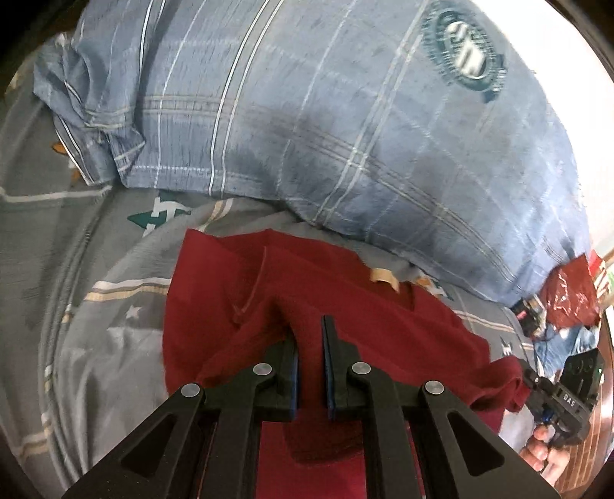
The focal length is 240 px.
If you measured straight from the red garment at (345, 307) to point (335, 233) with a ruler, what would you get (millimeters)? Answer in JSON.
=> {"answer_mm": 152}
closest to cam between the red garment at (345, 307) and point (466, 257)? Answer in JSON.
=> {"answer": "red garment at (345, 307)"}
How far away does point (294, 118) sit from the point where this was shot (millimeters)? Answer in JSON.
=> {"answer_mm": 222}
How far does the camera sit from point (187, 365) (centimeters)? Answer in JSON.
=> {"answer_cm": 14.2}
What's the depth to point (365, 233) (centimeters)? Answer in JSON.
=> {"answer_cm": 34.4}
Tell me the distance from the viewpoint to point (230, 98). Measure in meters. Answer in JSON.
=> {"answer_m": 0.199}
